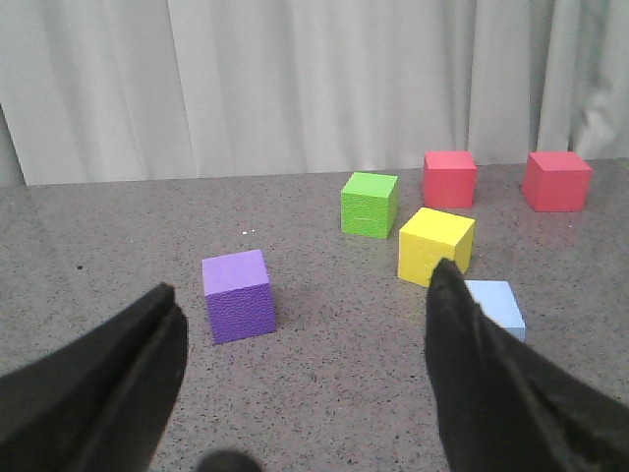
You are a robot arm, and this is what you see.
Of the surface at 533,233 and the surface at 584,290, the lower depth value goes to the surface at 584,290.
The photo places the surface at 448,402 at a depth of 10.2 centimeters.
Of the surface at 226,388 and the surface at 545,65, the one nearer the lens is the surface at 226,388.
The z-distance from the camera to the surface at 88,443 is 7.3 centimeters.
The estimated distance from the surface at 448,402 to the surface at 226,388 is 35.0 centimeters.
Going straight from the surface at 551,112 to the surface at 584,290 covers 33.9 centimeters.
